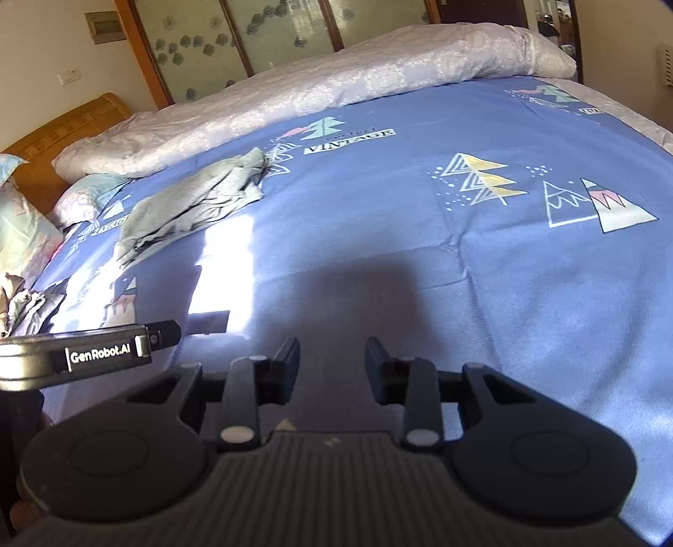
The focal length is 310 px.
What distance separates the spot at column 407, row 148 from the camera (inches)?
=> 18.2
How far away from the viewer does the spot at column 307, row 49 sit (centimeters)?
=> 182.5
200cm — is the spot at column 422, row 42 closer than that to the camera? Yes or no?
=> yes
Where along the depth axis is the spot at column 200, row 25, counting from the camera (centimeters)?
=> 162.4
